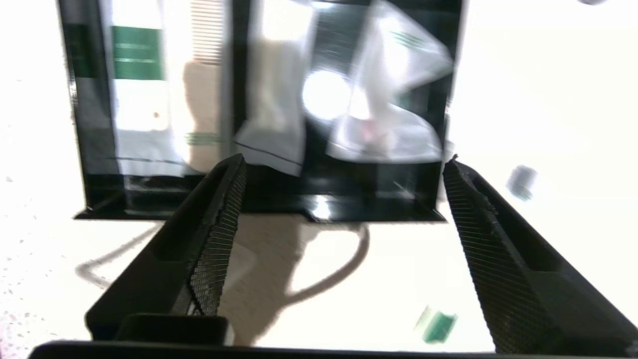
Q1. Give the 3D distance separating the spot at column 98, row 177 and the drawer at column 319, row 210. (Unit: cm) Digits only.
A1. 14.0

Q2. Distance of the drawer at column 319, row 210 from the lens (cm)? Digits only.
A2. 21.4

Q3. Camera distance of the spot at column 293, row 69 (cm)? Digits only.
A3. 19.8

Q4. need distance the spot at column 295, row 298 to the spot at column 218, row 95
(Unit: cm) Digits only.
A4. 15.6

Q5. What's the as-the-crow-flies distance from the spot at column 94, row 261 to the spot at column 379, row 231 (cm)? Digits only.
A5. 20.5

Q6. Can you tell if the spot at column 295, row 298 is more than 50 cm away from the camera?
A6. No.

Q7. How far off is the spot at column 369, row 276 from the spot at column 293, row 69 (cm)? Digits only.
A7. 15.8

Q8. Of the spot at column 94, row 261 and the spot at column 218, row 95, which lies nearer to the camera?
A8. spot at column 218, row 95

